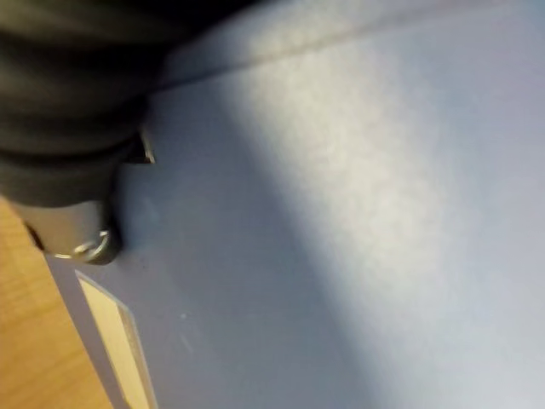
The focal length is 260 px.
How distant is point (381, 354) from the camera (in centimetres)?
9.7

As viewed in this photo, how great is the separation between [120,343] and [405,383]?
167mm

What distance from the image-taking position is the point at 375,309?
94mm

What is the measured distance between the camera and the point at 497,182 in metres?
0.079

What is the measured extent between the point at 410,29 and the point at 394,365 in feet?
0.348

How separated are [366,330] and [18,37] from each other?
15.8 centimetres

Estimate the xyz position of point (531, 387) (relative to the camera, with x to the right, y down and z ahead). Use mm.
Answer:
(75, 49, 69)

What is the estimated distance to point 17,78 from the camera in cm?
8.7

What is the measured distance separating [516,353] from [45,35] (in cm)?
17.5

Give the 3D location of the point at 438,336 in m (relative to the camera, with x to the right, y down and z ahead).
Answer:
(0.059, 0.042, 0.086)

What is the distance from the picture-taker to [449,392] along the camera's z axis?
8.4 centimetres

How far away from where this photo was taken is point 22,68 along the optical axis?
0.086 meters

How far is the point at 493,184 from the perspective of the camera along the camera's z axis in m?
0.080

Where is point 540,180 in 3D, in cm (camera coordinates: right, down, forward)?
(8.1, -1.0, 7.4)

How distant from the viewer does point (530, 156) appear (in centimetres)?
7.2

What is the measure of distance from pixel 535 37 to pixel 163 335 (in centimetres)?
16.0

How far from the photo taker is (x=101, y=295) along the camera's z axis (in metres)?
0.164
